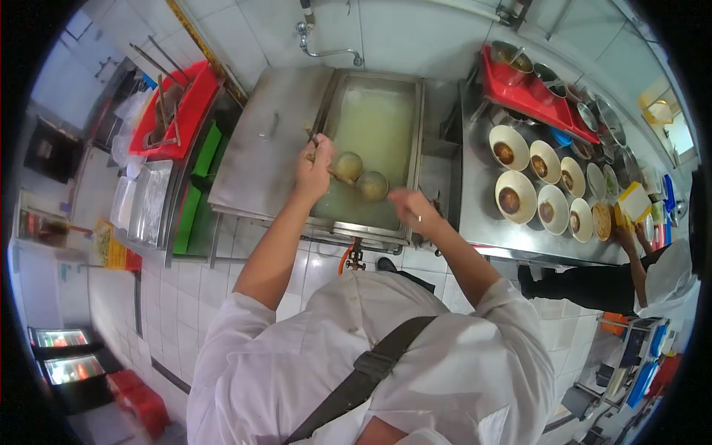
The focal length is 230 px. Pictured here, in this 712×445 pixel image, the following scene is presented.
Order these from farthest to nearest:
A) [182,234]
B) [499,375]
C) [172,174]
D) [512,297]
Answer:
[182,234] → [172,174] → [512,297] → [499,375]

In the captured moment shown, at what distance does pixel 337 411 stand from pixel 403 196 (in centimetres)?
43.4

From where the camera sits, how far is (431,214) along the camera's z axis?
18.71 inches

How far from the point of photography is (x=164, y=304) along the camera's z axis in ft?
4.527

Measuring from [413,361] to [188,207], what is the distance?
45.40 inches

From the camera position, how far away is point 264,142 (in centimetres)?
66.8

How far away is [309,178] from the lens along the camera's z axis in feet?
1.254

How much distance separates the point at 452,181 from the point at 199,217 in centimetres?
115.3

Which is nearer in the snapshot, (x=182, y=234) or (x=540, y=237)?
(x=540, y=237)

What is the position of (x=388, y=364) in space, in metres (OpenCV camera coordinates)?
(0.028, 0.132, 0.182)

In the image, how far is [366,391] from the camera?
0.538ft

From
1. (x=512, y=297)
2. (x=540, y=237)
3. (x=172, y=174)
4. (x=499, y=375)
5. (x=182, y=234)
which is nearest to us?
(x=499, y=375)

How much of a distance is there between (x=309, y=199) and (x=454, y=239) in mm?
297

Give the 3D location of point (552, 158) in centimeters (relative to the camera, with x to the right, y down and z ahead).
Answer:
(65.6, -21.4, 53.8)

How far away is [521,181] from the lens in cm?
55.6

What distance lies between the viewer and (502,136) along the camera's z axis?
22.66 inches

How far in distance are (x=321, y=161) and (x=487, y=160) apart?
1.787 ft

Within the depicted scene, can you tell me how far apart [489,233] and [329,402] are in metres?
0.605

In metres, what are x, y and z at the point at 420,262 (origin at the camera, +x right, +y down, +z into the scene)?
(0.370, 0.243, 1.320)

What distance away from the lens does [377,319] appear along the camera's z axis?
279 millimetres

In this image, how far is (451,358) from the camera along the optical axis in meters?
0.167

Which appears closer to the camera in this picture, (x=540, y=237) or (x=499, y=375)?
(x=499, y=375)
